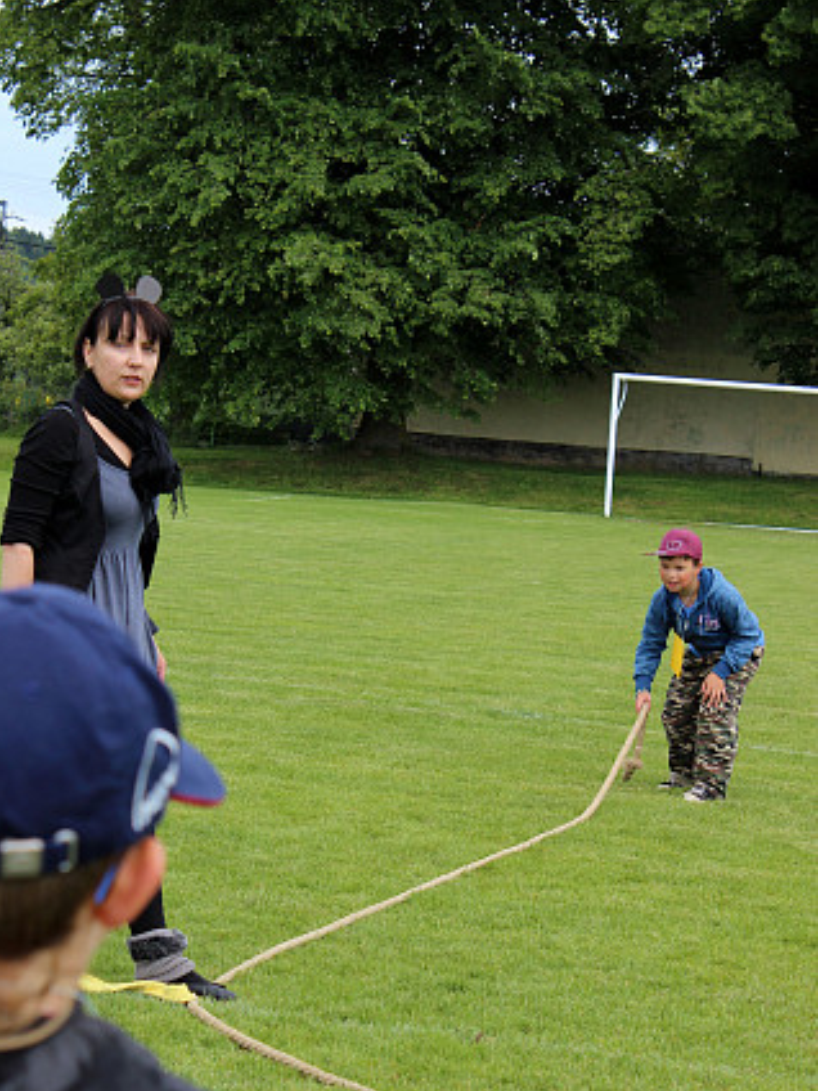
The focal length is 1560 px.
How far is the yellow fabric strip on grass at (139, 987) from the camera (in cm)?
483.2
